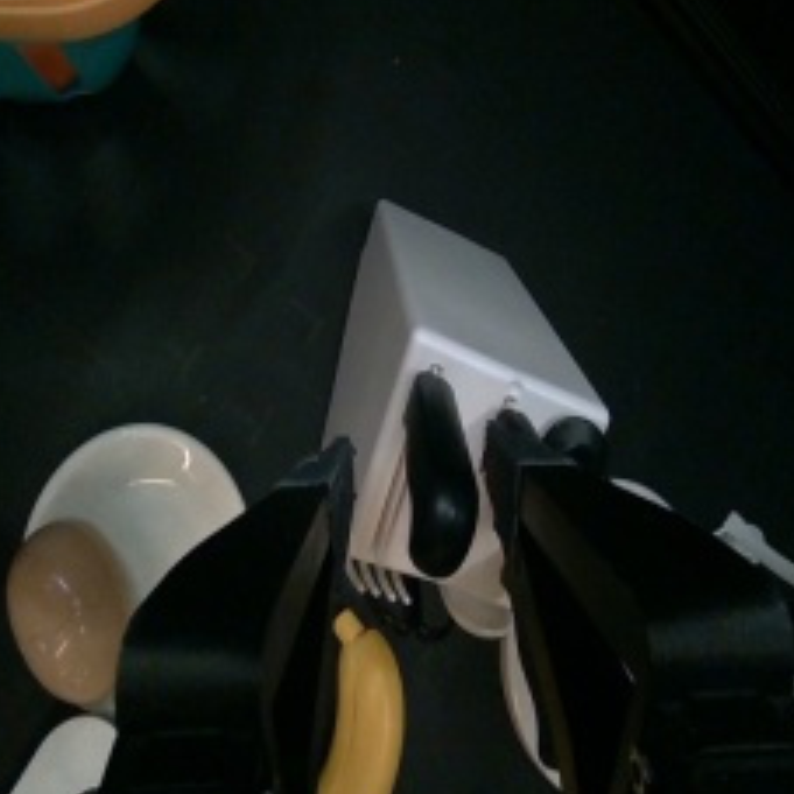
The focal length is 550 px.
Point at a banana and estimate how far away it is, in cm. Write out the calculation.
Location: (362, 732)
Edges: (333, 724), (403, 731)
Apparent span = sqrt((403 - 333)**2 + (731 - 724)**2) = 70 px
Real span ~ 3.3 cm
Depth = focal length * real span / apparent span = 550 * 3.3 / 70 = 25.9 cm
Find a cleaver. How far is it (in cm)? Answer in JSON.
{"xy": [442, 491], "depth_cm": 13.0}
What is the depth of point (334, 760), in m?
0.254
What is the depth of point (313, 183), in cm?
29.5
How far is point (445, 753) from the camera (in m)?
0.291
